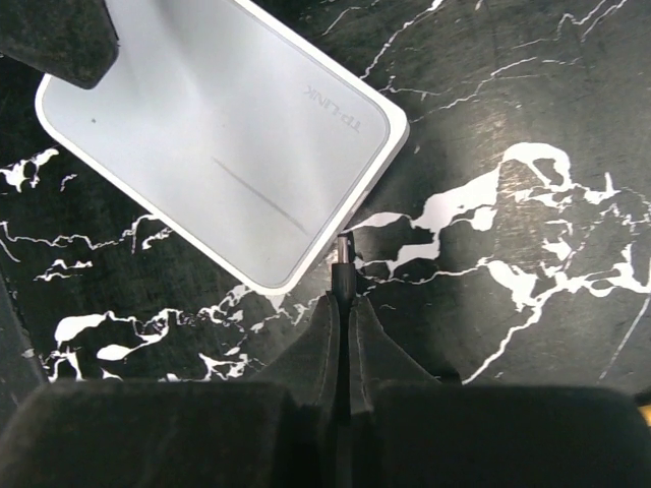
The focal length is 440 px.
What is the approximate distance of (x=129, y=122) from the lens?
140mm

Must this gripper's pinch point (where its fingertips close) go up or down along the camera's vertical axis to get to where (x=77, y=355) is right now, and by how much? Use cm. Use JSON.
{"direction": "down", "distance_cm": 2.7}

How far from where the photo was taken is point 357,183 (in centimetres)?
12.6

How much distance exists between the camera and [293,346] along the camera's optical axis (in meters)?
0.100

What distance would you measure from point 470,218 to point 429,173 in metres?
0.020

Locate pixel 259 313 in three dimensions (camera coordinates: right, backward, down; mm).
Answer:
(-24, -163, 26)

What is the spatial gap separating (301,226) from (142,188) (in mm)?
53

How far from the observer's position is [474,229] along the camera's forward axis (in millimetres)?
141

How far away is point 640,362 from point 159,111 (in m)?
0.170

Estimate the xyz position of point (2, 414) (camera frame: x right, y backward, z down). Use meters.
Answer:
(-0.143, -0.201, 0.076)

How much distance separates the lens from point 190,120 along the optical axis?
0.132m

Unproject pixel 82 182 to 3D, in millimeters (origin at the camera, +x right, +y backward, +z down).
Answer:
(-92, -172, -23)

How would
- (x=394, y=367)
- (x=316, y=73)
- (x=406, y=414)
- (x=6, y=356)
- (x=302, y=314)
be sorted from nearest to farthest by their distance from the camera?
(x=406, y=414) < (x=394, y=367) < (x=316, y=73) < (x=302, y=314) < (x=6, y=356)

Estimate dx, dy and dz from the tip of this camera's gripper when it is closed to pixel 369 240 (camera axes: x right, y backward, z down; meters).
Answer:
(0.014, -0.001, -0.020)

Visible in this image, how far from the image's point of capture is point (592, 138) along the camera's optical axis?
5.08 inches

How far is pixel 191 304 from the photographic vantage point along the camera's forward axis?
16.9 centimetres

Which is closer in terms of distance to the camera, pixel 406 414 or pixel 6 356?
pixel 406 414

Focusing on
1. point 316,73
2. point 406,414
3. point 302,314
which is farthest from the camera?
point 302,314

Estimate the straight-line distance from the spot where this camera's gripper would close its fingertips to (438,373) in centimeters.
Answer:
4.7

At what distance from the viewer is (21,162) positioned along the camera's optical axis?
17.7cm

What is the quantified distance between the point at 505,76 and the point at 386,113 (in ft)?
0.139

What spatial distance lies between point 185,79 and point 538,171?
0.110 metres

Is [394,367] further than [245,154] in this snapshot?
No

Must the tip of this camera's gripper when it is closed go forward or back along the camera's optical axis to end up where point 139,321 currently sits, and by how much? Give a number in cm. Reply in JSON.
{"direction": "forward", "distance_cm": 2.7}

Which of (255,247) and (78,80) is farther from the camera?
(255,247)

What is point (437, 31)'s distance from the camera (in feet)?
0.443

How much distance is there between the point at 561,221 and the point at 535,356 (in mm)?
46
